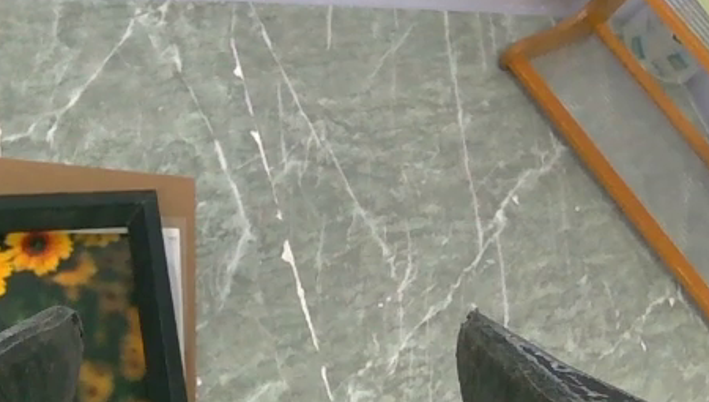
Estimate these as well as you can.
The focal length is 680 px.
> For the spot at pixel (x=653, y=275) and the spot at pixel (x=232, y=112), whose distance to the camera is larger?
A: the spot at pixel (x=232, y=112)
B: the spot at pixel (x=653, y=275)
B
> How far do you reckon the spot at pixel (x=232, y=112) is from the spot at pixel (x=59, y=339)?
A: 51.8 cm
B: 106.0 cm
A
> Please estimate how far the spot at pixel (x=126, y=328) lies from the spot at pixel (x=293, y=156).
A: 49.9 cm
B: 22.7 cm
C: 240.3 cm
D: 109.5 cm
B
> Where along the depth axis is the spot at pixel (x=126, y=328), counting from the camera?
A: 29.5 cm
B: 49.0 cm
B
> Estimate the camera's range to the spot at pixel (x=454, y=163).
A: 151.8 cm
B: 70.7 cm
B
